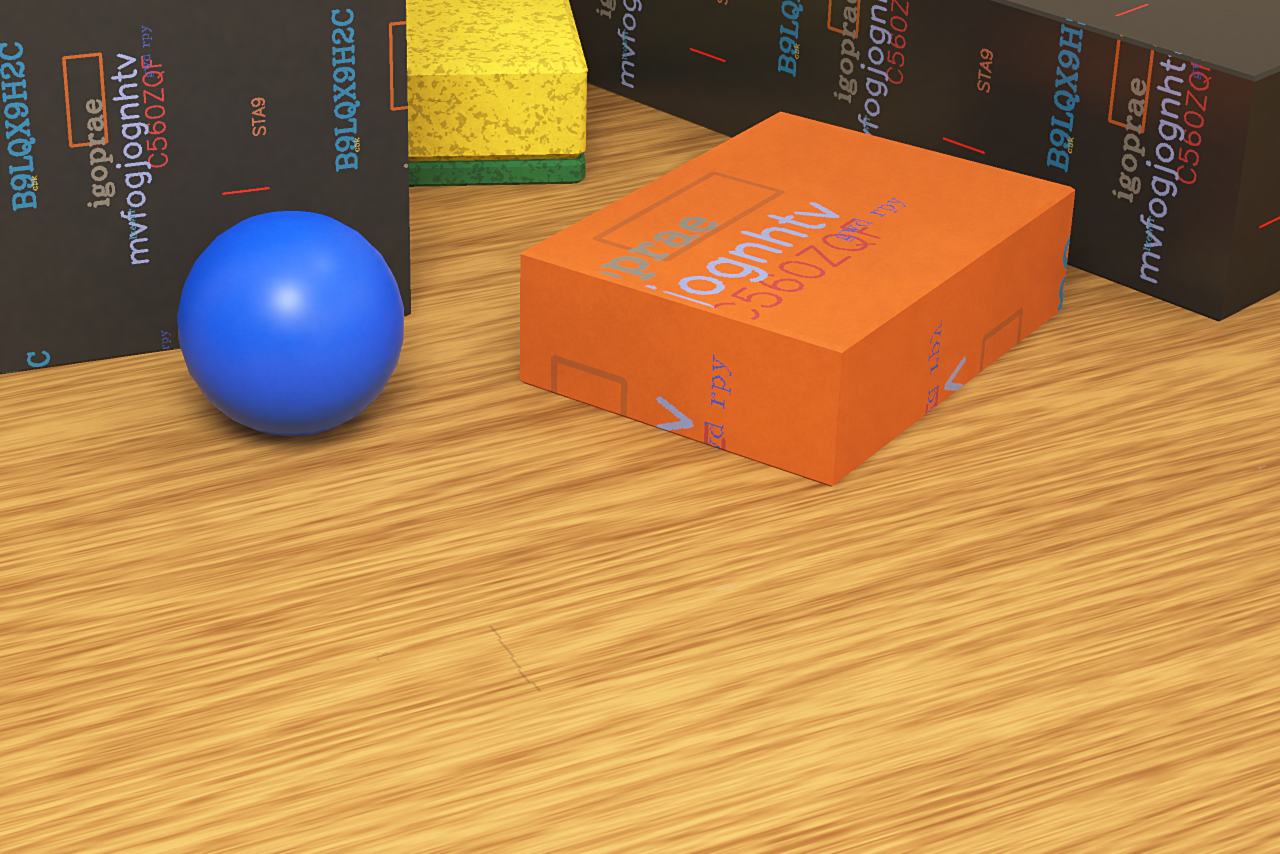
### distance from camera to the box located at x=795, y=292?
498 mm.

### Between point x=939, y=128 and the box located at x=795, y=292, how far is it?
116 mm.

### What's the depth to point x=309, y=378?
480 mm.

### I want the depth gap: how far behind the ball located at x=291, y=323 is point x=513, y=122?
132 mm.

